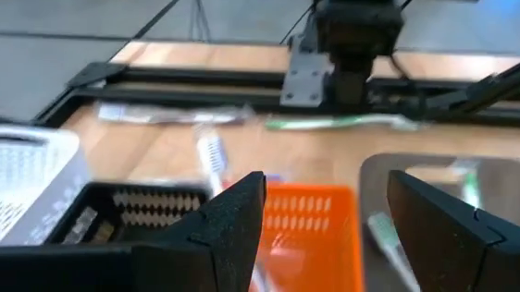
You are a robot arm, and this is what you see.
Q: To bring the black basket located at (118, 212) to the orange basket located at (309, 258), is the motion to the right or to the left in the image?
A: right
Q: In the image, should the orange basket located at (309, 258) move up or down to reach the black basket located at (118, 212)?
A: up
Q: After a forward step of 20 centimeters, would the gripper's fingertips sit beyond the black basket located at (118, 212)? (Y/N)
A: Y
